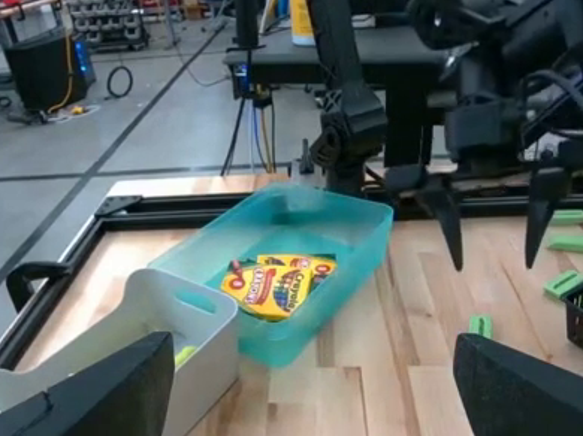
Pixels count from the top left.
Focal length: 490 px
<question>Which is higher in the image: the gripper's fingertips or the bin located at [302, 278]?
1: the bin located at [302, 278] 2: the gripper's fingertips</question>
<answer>1</answer>
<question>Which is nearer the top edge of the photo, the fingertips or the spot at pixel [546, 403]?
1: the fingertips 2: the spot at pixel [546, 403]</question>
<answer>1</answer>
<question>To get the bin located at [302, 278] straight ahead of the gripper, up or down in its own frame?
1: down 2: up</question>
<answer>1</answer>
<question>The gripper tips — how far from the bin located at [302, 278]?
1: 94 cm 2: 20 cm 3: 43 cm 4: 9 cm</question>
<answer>3</answer>
